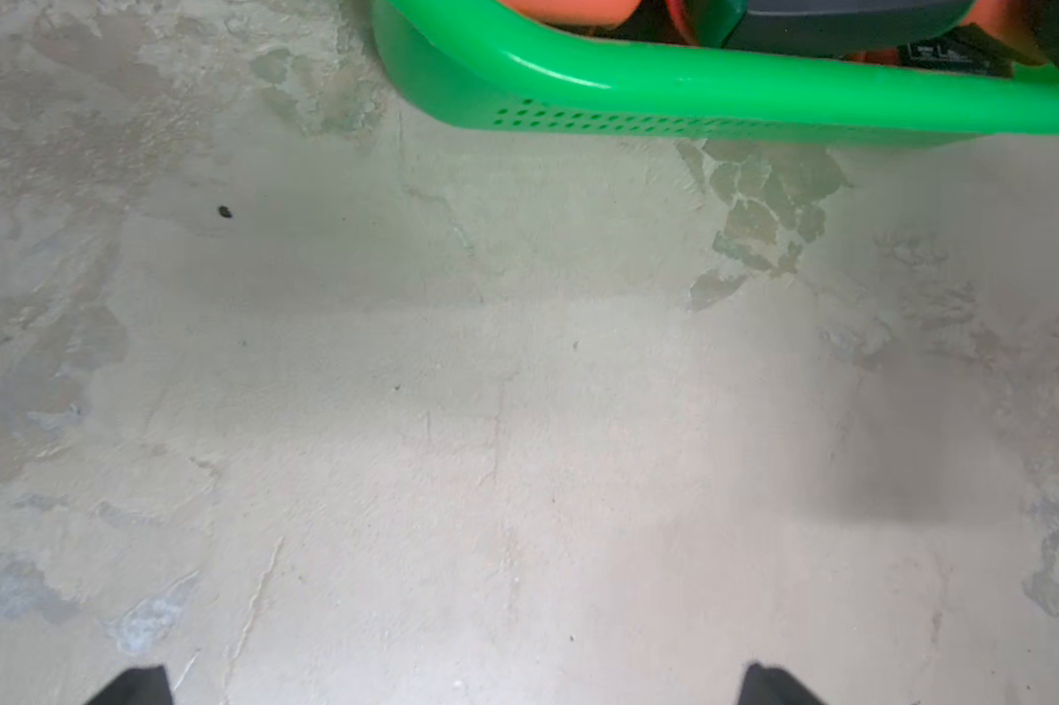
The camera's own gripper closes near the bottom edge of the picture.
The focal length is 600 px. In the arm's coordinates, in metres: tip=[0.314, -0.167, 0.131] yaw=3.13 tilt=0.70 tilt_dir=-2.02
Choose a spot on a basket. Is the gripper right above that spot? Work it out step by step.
Basket: at (493, 72)
Going straight down, the gripper lands at: (348, 576)
Gap right in the image ≈ 0.014 m
Gap up in the image ≈ 0.116 m
Image right, in the arm's axes = (cos(yaw), sin(yaw)) = (cos(3.13), sin(3.13)) = (-1.000, 0.012)
Image up, in the arm's axes = (-sin(yaw), cos(yaw)) = (-0.012, -1.000)
Move = gap right × image right + gap up × image up = 0.014 × (-1.000, 0.012) + 0.116 × (-0.012, -1.000) = (-0.015, -0.116) m
Goal = tip + move = (0.314, -0.167) + (-0.015, -0.116) = (0.299, -0.283) m
Length of the move = √((-0.015)² + (-0.116)²) = 0.117 m
Lined up (within 0.02 m)? 0.117 ≥ 0.02, so no
